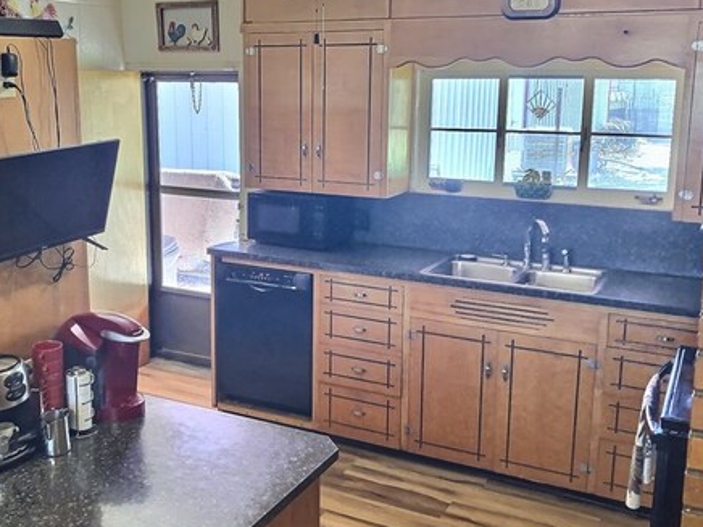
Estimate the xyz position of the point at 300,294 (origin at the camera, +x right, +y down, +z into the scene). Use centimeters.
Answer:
(-26, 16, 425)

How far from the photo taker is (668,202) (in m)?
3.95

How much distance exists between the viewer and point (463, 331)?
12.8 ft

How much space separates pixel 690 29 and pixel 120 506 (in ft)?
9.33

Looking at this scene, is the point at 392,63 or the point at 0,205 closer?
the point at 0,205

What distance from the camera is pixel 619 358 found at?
3628 mm

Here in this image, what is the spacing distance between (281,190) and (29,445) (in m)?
2.37

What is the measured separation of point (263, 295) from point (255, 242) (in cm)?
36

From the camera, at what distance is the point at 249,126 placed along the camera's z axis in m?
4.45

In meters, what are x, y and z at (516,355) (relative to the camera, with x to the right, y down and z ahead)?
(0.74, 0.41, 3.82)

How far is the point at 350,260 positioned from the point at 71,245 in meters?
1.80

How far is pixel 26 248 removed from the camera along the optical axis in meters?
2.32

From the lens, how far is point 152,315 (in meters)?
5.63

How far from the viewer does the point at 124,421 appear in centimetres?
257

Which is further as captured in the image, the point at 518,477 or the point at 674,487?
the point at 518,477

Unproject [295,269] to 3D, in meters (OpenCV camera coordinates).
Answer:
(-0.28, 0.03, 4.24)

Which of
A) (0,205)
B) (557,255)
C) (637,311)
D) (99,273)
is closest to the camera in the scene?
(0,205)

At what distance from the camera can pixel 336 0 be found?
13.4 ft

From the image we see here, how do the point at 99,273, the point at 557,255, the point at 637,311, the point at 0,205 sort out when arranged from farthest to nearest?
1. the point at 99,273
2. the point at 557,255
3. the point at 637,311
4. the point at 0,205

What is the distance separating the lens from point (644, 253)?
405 cm

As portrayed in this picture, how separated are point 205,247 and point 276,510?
342cm

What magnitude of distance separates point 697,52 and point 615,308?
1.09 metres
